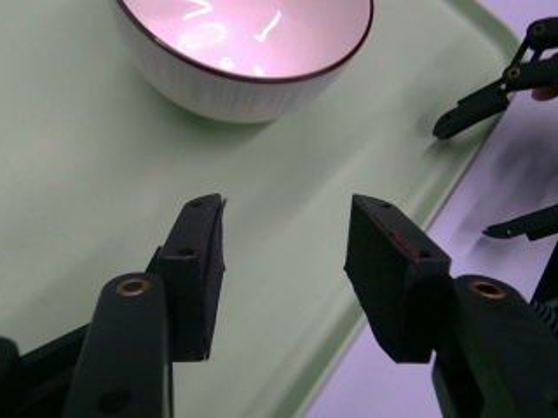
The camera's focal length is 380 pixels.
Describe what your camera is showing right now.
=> A bowl with a shiny pink inside and a dark rim sits on a pale green tray, with black gripper fingers in the foreground and more black gripper parts at the right edge.
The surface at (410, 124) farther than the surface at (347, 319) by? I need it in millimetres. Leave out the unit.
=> 81
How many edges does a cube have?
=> Twelve edges
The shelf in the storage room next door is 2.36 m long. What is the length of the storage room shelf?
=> The storage room shelf is 2.36 m long.
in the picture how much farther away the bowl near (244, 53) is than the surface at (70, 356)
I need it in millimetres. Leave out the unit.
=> 151
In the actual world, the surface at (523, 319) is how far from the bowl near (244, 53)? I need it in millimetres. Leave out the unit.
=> 195
